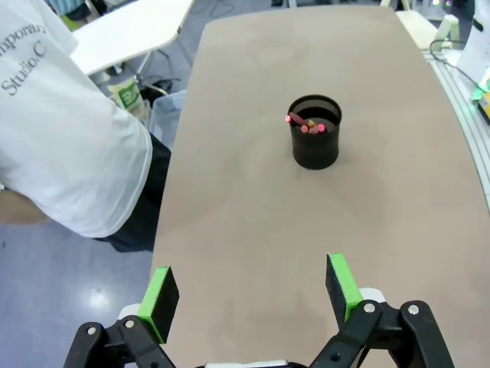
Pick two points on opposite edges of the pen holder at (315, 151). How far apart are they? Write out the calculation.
Real size ≈ 12.3 cm
Edge pixels: (315, 95), (315, 169)
Size in pixels = 169 − 95 = 74 px
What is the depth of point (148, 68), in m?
2.381
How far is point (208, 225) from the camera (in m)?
0.468
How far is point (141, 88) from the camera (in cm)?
202.3
